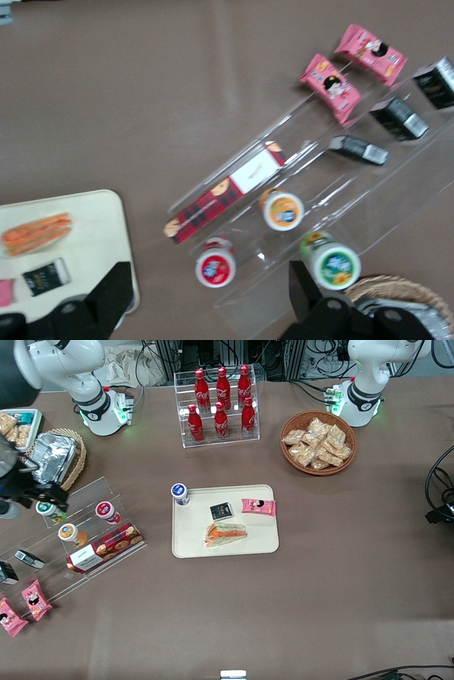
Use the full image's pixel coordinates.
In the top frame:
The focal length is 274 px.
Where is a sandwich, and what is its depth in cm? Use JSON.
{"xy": [37, 232], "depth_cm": 50.3}
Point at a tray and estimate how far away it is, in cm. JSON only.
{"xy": [96, 226], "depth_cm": 56.9}
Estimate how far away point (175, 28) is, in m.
0.550
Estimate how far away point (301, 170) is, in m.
0.562
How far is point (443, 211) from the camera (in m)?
0.565
